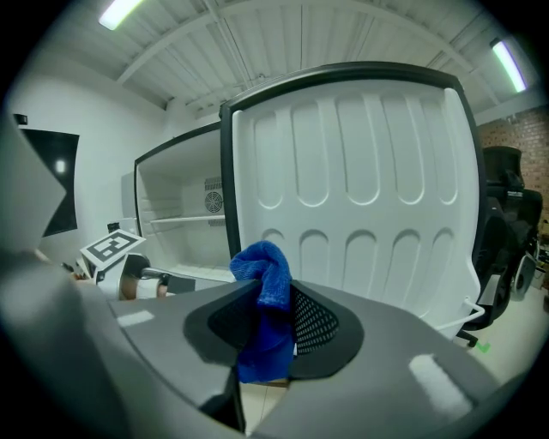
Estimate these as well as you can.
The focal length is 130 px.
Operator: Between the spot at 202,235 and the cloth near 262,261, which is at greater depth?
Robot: The more distant is the spot at 202,235.
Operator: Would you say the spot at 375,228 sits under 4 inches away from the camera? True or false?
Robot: False
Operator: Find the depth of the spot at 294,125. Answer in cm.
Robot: The spot at 294,125 sits about 15.2 centimeters away.
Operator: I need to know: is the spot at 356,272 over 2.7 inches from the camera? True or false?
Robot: True
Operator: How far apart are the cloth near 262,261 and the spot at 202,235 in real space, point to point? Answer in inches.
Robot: Close to 20.3 inches.
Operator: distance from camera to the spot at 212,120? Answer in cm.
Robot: The camera is 213.6 centimeters from the spot at 212,120.
